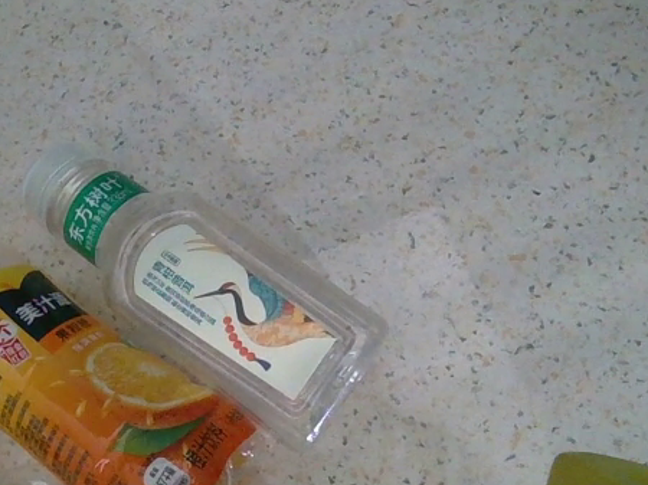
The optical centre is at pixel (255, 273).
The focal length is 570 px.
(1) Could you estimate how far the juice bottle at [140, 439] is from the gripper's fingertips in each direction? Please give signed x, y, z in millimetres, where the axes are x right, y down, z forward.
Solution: (-41, 22, 99)
